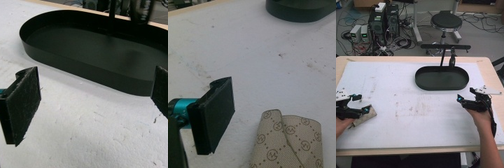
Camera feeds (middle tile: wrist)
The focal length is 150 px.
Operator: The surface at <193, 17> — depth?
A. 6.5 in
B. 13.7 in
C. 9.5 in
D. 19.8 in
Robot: B
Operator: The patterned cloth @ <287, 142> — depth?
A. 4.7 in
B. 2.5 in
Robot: A
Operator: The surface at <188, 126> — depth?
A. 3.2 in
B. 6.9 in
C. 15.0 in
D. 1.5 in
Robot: A
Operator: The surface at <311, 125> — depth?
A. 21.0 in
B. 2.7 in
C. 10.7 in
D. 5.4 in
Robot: D
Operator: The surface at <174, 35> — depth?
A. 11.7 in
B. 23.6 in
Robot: A
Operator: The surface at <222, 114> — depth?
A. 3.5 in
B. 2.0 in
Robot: A
